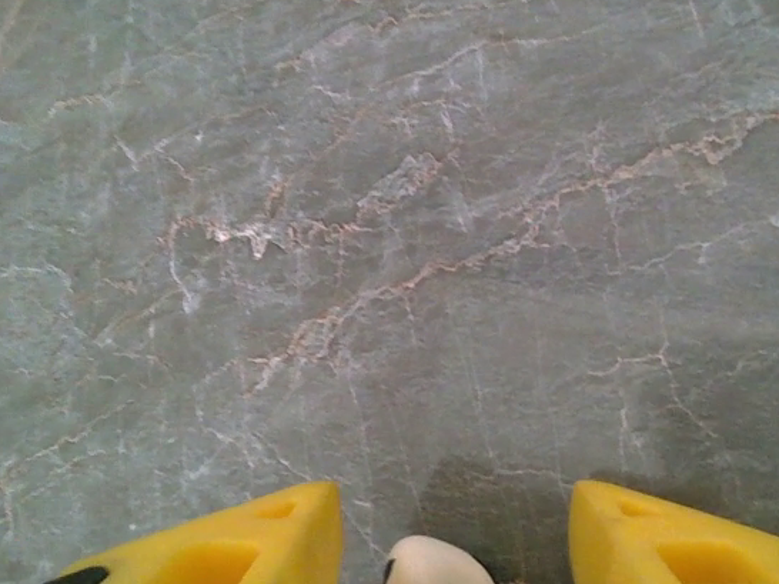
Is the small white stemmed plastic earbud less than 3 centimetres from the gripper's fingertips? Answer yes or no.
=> Yes
